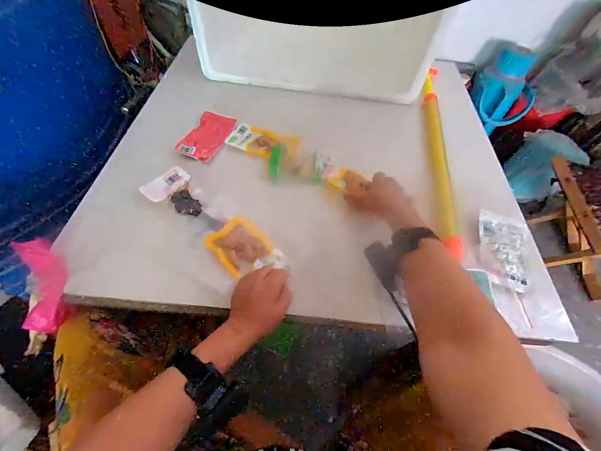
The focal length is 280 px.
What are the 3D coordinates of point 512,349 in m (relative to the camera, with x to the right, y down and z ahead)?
(0.187, 0.110, 0.249)

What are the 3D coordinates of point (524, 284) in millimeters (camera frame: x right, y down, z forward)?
(351, 92, 444)

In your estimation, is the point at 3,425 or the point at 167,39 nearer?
the point at 3,425

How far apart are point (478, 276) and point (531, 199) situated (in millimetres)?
862

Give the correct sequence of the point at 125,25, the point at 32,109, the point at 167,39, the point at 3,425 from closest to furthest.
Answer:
the point at 3,425 < the point at 32,109 < the point at 125,25 < the point at 167,39

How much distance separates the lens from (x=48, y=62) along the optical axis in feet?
2.290

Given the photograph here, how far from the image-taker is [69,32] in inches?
29.22

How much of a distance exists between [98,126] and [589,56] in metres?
1.536

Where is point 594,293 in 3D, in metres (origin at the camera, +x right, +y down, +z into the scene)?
(0.994, 0.229, 0.955)

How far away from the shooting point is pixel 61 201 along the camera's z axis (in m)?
0.795

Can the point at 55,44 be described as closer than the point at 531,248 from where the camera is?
No

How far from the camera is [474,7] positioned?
3.785 ft

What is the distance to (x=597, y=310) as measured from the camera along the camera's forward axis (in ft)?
3.131

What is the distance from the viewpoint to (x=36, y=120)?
696 mm

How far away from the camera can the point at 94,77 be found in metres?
0.809

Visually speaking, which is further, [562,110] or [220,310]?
[562,110]

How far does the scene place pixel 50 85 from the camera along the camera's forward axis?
0.704 metres

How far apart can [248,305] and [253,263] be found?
8.0 centimetres

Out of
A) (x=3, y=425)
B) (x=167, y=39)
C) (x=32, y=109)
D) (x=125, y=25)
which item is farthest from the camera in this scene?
(x=167, y=39)

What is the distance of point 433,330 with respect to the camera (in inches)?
11.68

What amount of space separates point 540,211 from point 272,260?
3.642 ft

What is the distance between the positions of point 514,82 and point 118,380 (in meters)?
1.392

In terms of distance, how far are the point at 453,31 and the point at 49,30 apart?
142.0cm
